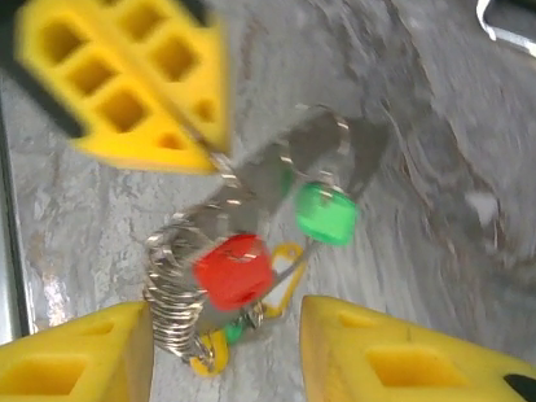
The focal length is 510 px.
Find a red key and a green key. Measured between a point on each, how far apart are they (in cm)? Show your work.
Red key: pixel (236, 272), depth ≈ 14.3 cm
Green key: pixel (325, 212), depth ≈ 16.3 cm
Offset across the image ≈ 3.3 cm
Depth offset = 16.3 − 14.3 = 2.0 cm
Straight-line distance = √(offset across the image² + depth offset²) = √(3.3² + 2.0²) = 3.9 cm
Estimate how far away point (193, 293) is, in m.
0.15
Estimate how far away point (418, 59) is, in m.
0.39
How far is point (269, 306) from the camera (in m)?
0.30
